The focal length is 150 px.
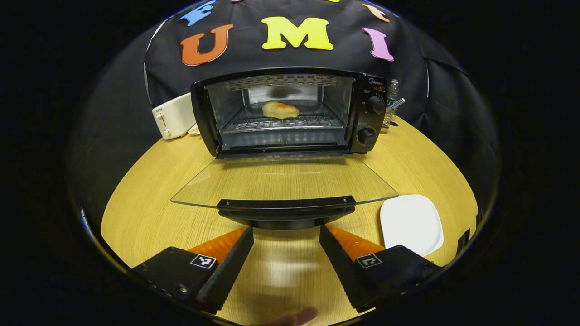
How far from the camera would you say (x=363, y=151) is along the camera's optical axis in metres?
0.250

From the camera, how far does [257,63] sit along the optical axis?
18.24 inches

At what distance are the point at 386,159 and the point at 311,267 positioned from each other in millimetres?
275

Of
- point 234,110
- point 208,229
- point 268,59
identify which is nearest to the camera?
point 208,229

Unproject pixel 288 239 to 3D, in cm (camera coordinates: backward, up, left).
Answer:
(-15.4, -10.0, -0.1)

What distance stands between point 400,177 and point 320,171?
0.541ft

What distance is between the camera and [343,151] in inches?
9.91

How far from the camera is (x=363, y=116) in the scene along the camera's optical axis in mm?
201

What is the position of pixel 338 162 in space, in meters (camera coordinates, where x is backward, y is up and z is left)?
(-0.260, 0.008, -0.094)

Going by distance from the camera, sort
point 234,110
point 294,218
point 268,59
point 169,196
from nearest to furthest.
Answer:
1. point 294,218
2. point 169,196
3. point 234,110
4. point 268,59

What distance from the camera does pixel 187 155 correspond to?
0.309 meters

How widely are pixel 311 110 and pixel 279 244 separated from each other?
36.8 cm

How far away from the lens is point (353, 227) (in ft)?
0.529

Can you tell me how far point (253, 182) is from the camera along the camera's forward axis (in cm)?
23.2

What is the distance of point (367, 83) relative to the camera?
15.7 cm

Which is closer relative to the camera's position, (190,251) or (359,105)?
(190,251)

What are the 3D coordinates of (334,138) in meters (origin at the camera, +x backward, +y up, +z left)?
(-0.269, 0.063, -0.091)

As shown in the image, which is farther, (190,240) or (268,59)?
(268,59)

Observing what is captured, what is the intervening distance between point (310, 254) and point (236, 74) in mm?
283

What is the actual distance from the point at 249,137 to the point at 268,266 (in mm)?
253

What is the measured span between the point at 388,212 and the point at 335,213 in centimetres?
11.0

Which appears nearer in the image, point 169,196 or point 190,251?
point 190,251

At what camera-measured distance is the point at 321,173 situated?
24.0 centimetres
